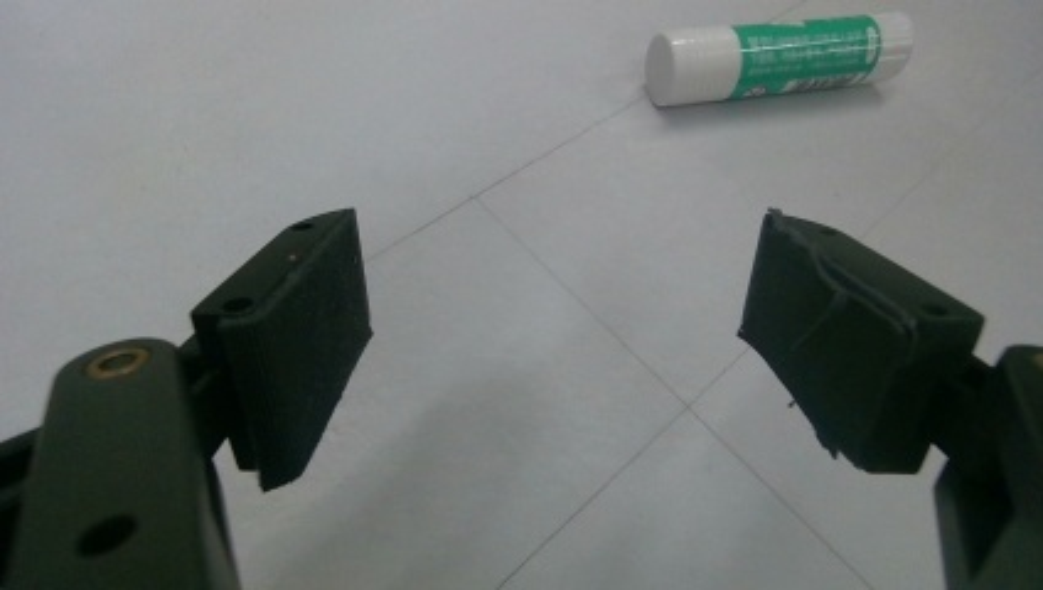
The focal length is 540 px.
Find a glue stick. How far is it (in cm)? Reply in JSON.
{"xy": [749, 60], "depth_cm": 18.5}
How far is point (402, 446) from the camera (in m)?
0.133
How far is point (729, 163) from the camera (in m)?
0.190
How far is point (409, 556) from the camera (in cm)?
12.1
